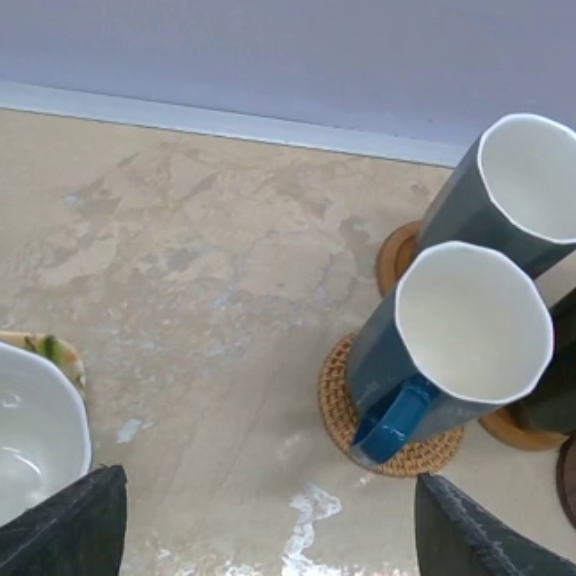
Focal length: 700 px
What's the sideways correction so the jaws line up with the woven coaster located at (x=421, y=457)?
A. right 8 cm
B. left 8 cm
A. right 8 cm
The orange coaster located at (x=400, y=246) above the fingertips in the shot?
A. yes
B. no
A. yes
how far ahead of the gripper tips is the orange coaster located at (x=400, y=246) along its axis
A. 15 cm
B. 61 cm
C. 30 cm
C. 30 cm
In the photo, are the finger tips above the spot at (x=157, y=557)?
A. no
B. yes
B. yes
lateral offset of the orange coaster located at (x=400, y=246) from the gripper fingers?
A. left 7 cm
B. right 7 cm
B. right 7 cm
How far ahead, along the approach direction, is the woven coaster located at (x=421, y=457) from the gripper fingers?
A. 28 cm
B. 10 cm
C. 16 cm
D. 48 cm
C. 16 cm
